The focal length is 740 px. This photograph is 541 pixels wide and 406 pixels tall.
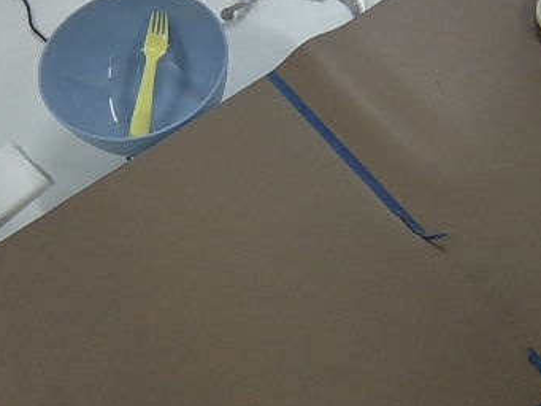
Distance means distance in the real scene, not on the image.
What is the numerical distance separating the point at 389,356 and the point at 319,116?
0.239m

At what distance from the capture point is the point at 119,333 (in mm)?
623

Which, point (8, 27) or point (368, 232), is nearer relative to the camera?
point (368, 232)

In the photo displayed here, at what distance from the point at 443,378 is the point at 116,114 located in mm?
448

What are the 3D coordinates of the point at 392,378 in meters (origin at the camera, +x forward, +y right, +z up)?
(0.581, 0.097, -0.139)

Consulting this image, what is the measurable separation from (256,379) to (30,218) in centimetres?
34.7

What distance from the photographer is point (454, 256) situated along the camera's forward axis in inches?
24.50

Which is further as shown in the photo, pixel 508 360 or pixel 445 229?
pixel 445 229

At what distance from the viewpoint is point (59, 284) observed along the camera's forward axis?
64.9cm

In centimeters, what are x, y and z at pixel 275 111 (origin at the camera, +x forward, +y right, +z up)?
(70.9, 0.5, 8.8)

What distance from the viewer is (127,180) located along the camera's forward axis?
0.690 metres

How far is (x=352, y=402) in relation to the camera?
1.892 feet

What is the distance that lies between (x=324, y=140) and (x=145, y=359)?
0.253m

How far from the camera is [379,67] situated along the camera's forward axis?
71.9 cm

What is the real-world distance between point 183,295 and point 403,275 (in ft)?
0.617

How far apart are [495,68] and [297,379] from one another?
35.4 cm

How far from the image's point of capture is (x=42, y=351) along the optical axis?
0.624m

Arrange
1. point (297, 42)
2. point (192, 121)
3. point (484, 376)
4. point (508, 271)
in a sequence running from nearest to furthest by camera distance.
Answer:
point (484, 376) → point (508, 271) → point (192, 121) → point (297, 42)

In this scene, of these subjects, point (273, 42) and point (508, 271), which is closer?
point (508, 271)

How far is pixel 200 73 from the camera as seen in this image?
80.4 cm

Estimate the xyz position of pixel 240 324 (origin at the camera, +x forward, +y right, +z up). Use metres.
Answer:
(0.616, -0.025, -0.101)

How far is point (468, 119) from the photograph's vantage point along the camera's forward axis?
682mm

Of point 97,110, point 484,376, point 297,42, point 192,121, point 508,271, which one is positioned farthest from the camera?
point 297,42
